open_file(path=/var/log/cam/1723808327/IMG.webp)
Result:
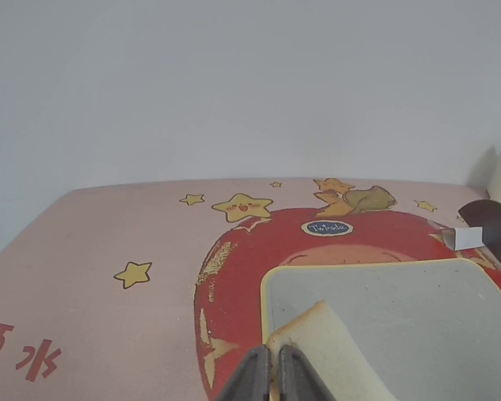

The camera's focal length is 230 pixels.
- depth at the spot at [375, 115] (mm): 404
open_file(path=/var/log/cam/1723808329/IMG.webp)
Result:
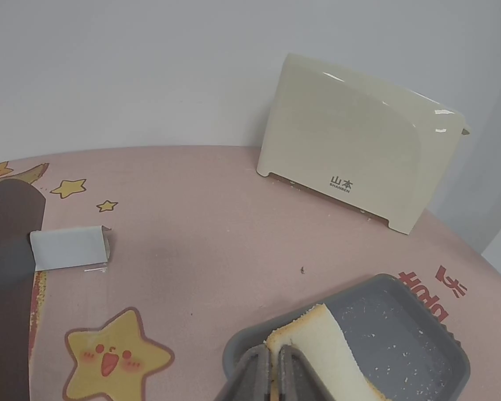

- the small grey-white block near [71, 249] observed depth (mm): 131
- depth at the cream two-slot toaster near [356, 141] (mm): 237
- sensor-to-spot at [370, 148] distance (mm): 232
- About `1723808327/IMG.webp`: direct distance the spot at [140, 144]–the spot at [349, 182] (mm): 409
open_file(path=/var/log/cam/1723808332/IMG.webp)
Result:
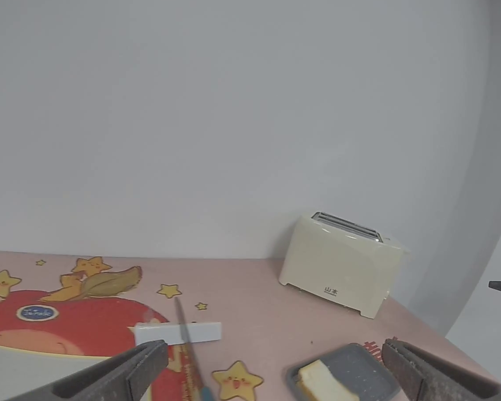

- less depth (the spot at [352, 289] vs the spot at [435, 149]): spot at [352, 289]
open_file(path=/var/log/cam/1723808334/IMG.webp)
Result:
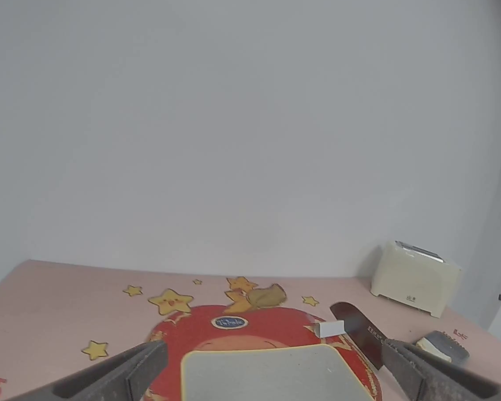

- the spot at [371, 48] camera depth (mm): 428
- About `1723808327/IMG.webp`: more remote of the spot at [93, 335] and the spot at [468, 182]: spot at [468, 182]
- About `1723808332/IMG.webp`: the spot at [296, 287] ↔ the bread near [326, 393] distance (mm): 262
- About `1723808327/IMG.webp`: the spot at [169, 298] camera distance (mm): 244
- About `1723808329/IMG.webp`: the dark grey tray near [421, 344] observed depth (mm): 119
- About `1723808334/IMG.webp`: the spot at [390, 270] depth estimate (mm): 436
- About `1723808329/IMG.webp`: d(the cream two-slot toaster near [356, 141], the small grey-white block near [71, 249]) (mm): 276
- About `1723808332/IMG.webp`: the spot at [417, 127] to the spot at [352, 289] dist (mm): 631
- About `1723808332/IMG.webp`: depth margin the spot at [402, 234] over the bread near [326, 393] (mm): 600
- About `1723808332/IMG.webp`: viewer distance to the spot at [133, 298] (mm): 324
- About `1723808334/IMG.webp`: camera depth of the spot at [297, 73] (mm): 473
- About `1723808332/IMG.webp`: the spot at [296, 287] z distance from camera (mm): 465
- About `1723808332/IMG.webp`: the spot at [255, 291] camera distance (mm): 419
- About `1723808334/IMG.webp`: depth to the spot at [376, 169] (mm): 442
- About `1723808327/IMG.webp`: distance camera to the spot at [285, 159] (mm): 428
